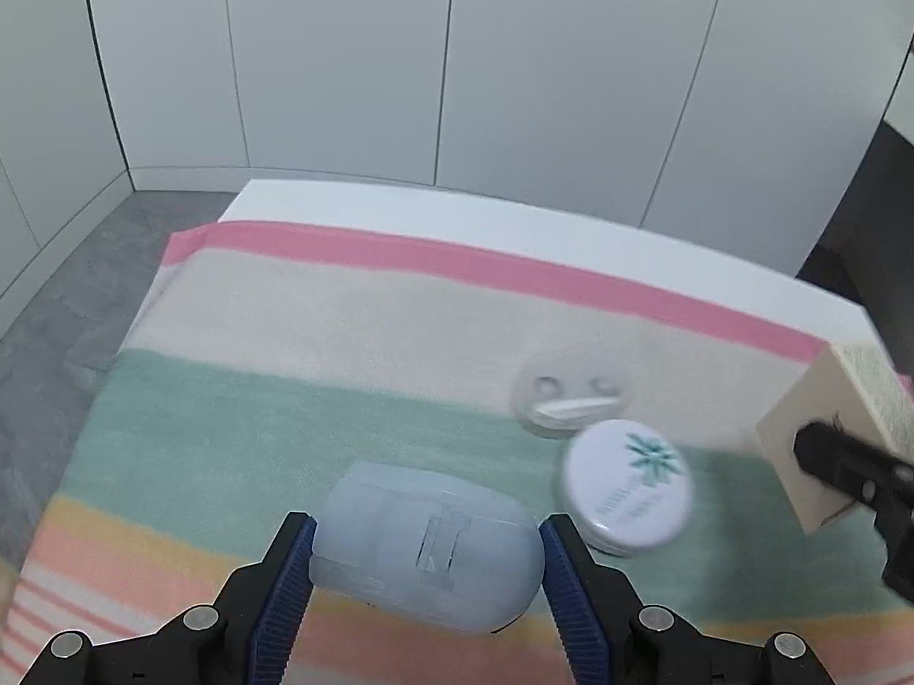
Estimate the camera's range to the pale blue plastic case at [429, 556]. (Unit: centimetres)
10.8 cm
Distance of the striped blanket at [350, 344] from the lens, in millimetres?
222 mm
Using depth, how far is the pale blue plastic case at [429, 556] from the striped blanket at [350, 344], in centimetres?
13.5 cm
